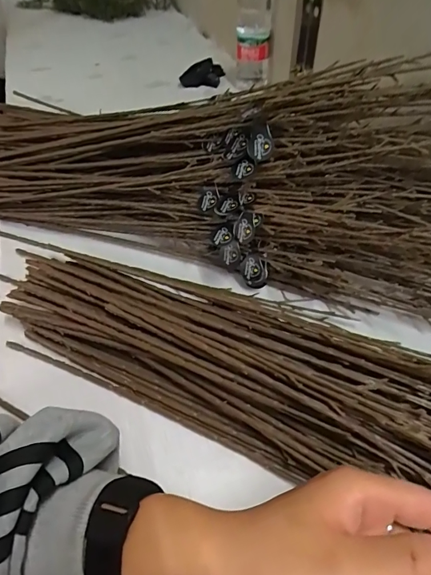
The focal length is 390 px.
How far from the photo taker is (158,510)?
0.22 m

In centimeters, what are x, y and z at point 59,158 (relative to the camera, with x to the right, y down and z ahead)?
(-19.2, -15.9, 48.4)

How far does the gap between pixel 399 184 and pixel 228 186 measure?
16.6 cm

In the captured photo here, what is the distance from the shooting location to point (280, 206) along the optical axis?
38.5 cm

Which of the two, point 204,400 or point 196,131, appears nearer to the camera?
point 204,400

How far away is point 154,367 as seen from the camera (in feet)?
1.15

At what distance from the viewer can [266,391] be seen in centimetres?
30.3

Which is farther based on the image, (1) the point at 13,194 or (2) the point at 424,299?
(1) the point at 13,194

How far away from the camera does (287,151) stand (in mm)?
367

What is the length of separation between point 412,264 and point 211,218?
203 mm

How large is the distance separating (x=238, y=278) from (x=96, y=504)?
27.2 cm

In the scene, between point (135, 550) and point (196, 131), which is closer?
point (135, 550)

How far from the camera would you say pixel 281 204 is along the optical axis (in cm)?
38.4

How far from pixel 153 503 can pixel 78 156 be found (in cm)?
40.3

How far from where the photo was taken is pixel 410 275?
37.6 cm

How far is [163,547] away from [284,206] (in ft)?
0.97

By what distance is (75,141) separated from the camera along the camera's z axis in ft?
1.57

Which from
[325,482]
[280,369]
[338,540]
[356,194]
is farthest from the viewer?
[356,194]

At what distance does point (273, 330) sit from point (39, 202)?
343mm

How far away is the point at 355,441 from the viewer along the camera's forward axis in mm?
270

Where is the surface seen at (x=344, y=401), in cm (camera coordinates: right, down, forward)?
(9.2, 8.1, 27.6)

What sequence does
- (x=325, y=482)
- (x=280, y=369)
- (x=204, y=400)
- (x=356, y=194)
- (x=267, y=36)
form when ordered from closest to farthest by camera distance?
(x=325, y=482) → (x=280, y=369) → (x=204, y=400) → (x=356, y=194) → (x=267, y=36)

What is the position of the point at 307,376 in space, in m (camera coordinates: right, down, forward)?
(0.069, 0.066, 0.289)
